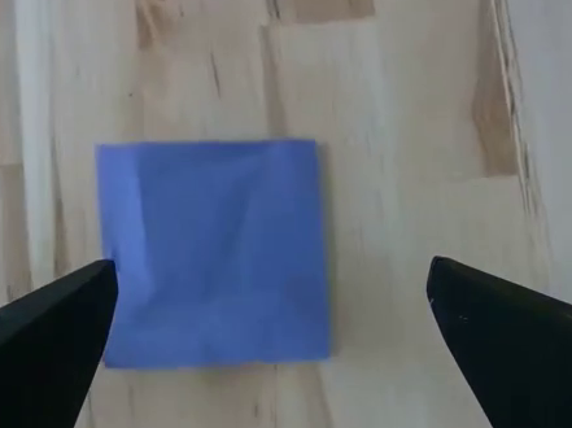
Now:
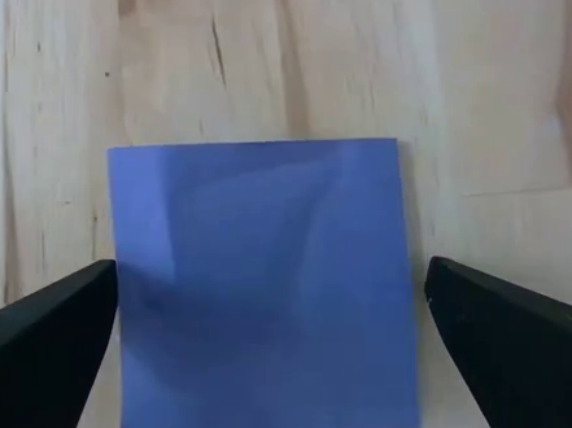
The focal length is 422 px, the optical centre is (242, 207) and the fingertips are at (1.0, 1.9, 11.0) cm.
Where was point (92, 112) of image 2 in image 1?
[119, 123]
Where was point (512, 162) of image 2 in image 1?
[439, 159]
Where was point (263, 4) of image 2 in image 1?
[250, 39]
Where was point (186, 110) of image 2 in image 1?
[192, 122]
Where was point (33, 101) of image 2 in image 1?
[74, 116]
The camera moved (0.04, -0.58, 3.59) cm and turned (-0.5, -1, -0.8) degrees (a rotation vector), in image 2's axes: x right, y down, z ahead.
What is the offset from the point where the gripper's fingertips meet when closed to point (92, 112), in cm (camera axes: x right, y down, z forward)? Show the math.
Match in image 1: (119, 123)
Lens distortion: small
With the camera's turn undone = (119, 123) rotated by (0.5, 1, 0.8) degrees = (128, 118)
Disparity in x = 128 - 92 = 36 px
Pixels from centre = 128 - 242 = -114 px
Depth = (focal length * move right - pixels from centre * move ahead) / disparity = (422 * 0.04 - (-114) * 3.59) / 36 = (16.88 - (-409.26)) / 36 = 426.14 / 36 = 11.8 cm
Right of the camera = (x - centre x) * depth / focal length = (92 - 242) * 11.8 / 422 = -4.2 cm
Down from the camera = (y - centre y) * depth / focal length = (112 - 207) * 11.8 / 422 = -2.7 cm
Offset = (right, down, depth) - fingertips = (-4.2, -2.7, 11.8) - (1.0, 1.9, 11.0) = (-5.2, -4.6, 0.8) cm
Between the fingers? no
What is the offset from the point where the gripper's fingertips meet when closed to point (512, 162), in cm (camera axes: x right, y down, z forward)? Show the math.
Match in image 1: (439, 159)
Lens distortion: small
With the camera's turn undone = (439, 159) rotated by (0.5, 1, 0.8) degrees = (449, 158)
Disparity in x = 449 - 512 = -63 px
Pixels from centre = 449 - 242 = 207 px
Depth = (focal length * move right - pixels from centre * move ahead) / disparity = (422 * 0.04 - 207 * 3.59) / (-63) = (16.88 - 743.13) / (-63) = -726.25 / (-63) = 11.5 cm
Right of the camera = (x - centre x) * depth / focal length = (512 - 242) * 11.5 / 422 = 7.4 cm
Down from the camera = (y - centre y) * depth / focal length = (162 - 207) * 11.5 / 422 = -1.2 cm
Offset = (right, down, depth) - fingertips = (7.4, -1.2, 11.5) - (1.0, 1.9, 11.0) = (6.4, -3.1, 0.5) cm
Between the fingers? no
